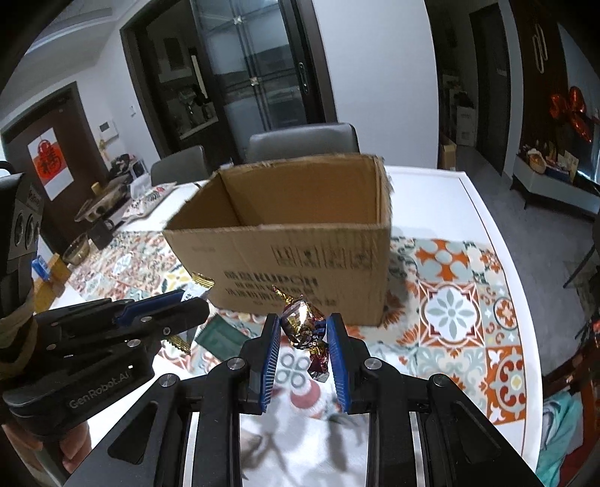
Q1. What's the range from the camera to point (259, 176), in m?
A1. 0.306 meters

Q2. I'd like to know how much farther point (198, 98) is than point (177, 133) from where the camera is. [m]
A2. 0.727 meters

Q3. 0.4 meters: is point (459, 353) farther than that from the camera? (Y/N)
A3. N

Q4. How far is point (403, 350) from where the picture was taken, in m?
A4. 0.229 meters

